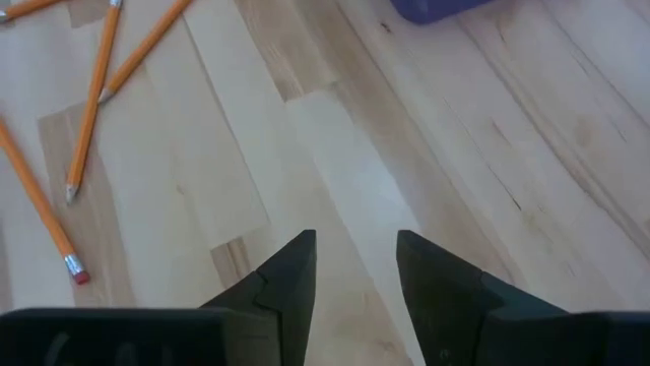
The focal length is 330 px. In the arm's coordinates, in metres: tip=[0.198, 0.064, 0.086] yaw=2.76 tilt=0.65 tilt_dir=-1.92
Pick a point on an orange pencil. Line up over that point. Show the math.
Orange pencil: at (75, 267)
Where the gripper would land: (349, 262)
Gap right in the picture ≈ -0.175 m
Gap up in the picture ≈ -0.004 m
Picture right, in the arm's axes = (cos(yaw), sin(yaw)) = (cos(2.76), sin(2.76)) = (-0.928, 0.372)
Picture up, in the arm's axes = (-sin(yaw), cos(yaw)) = (-0.372, -0.928)
Move = gap right · picture right + gap up · picture up = -0.175 · (-0.928, 0.372) + (-0.004) · (-0.372, -0.928) = (0.164, -0.061) m
New position = tip + move = (0.198, 0.064) + (0.164, -0.061) = (0.362, 0.003) m
Length of the move = √(0.164² + (-0.061)²) = 0.175 m
Lined up before the move (within 0.02 m)? 0.175 ≥ 0.02, so no
